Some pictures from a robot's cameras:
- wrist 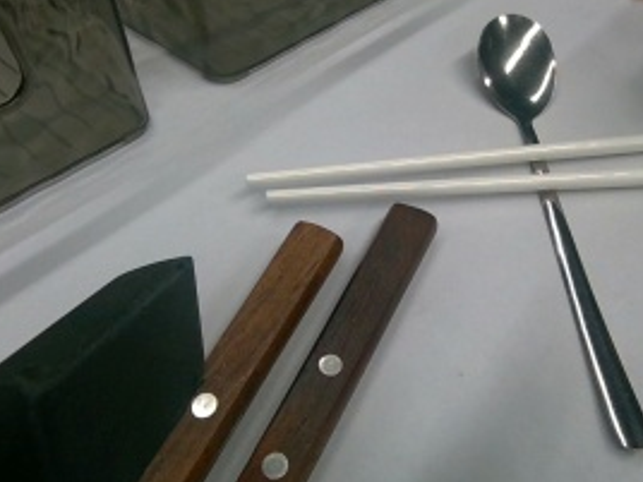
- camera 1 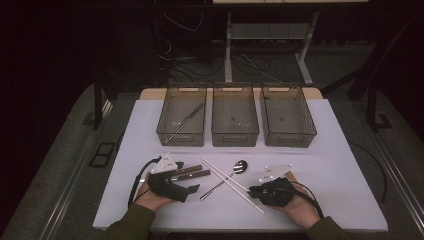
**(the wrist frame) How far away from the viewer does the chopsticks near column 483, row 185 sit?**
18.2 cm

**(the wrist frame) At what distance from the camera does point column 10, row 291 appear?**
15.9 cm

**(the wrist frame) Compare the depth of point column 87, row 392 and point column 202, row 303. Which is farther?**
point column 202, row 303

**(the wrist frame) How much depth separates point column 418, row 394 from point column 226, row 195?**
4.5 cm

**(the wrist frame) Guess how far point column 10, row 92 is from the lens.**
15.9 cm

